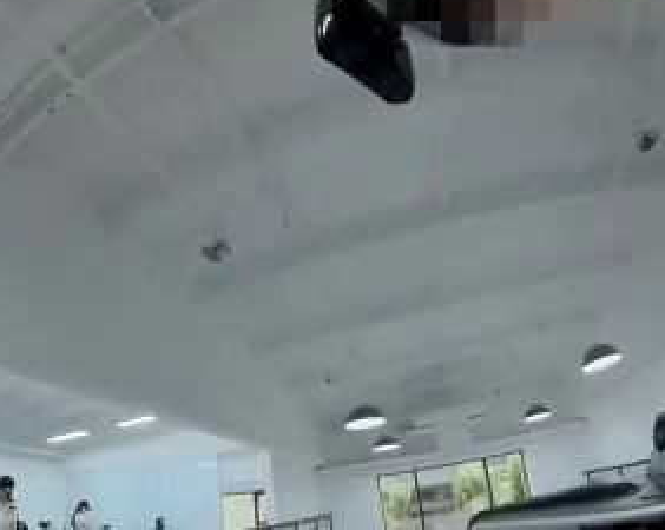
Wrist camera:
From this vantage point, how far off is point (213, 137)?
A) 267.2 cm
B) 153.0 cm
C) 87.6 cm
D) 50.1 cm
A

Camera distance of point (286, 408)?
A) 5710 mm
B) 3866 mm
A

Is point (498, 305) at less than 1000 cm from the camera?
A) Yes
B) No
A

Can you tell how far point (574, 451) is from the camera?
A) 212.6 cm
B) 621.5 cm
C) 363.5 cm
B

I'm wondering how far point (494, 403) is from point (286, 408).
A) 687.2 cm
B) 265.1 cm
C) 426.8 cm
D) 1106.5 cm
C

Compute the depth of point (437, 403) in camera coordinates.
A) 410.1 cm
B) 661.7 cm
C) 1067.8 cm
B

